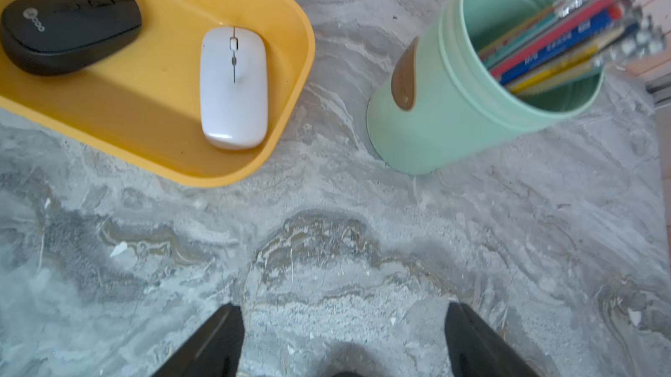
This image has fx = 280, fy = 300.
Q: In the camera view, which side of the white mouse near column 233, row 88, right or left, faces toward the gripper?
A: right
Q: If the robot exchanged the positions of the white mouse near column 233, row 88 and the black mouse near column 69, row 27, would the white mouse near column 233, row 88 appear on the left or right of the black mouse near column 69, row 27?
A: left
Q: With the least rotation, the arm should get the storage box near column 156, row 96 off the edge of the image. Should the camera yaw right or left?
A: right
